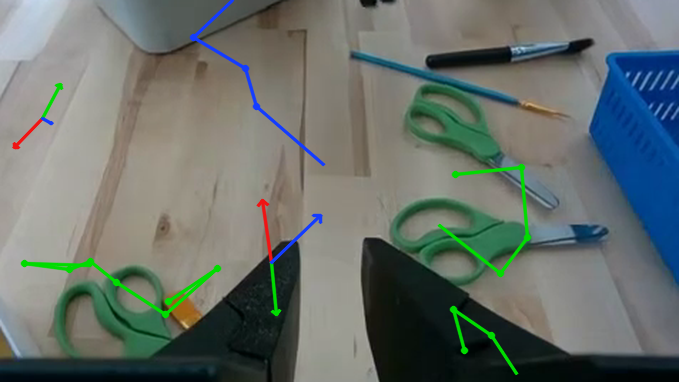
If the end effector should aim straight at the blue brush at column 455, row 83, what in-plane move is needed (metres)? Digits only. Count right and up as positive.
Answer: +0.116, +0.002
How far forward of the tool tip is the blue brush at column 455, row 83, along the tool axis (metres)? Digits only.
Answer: 0.258
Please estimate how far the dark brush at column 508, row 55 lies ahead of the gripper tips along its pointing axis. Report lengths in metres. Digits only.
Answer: 0.277
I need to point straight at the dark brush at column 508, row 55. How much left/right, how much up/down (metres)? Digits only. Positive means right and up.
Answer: +0.161, +0.022
